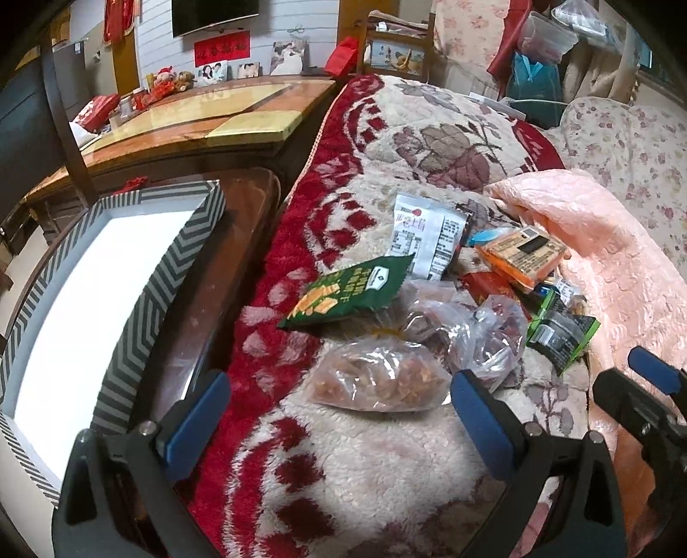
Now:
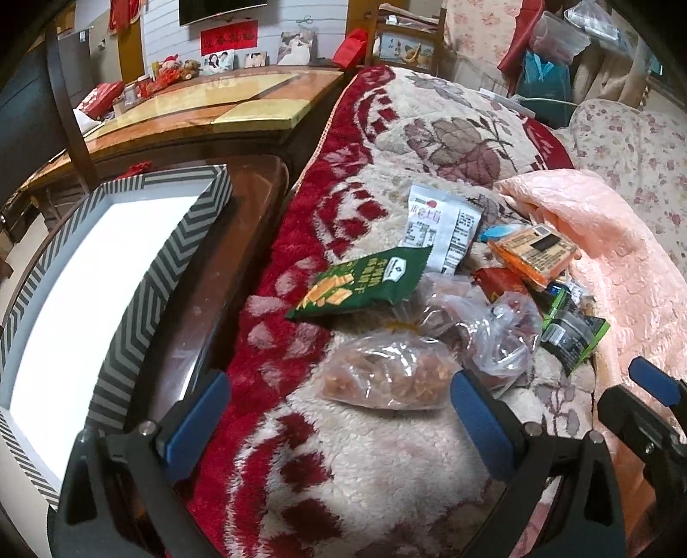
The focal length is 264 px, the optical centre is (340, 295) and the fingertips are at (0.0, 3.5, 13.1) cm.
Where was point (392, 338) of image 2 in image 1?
[376, 344]
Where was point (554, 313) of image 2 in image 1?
[543, 314]
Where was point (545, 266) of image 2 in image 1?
[531, 268]
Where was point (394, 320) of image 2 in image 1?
[378, 326]
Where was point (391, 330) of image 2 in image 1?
[376, 336]
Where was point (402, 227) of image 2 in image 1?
[389, 236]
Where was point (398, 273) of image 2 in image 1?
[380, 282]
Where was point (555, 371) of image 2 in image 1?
[545, 371]
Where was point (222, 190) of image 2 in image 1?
[215, 205]
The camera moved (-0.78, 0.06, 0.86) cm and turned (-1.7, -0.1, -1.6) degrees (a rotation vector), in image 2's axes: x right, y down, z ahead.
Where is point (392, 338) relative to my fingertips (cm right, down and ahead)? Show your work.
In image 1: (376, 344)
Lens distortion: small
Corrected for the turn = (376, 344) rotated by (1.7, 0.1, 1.6) degrees = (375, 337)
Shift in x = 375 − 392 = -17 px
Pixels from centre = 375 − 340 = 35 px
Depth = (focal length × move right − pixels from centre × move ahead) ÷ shift = (264 × (-0.78) − 35 × 0.86) ÷ (-17) = (-205.92 − 30.1) ÷ (-17) = -236.02 ÷ (-17) = 13.9 cm
Right of the camera = (x − centre x) × depth ÷ focal length = (392 − 340) × 13.9 ÷ 264 = 2.7 cm
Down from the camera = (y − centre y) × depth ÷ focal length = (338 − 295) × 13.9 ÷ 264 = 2.3 cm
From the fingertips = (right, down, depth) − fingertips = (2.7, 2.3, 13.9) − (0.0, 3.5, 13.1) = (2.7, -1.2, 0.8) cm
Between the fingers? maybe
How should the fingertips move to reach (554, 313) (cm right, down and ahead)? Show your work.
In image 1: (543, 314)
Lens distortion: too large to triangulate
Depth by eye ≈ 18.0 cm
Right of the camera ≈ 19.4 cm
Down from the camera ≈ 1.6 cm
From the fingertips = (right, down, depth) − fingertips = (19.4, 1.6, 18.0) − (0.0, 3.5, 13.1) = (19.4, -1.9, 4.9) cm
Between the fingers? no
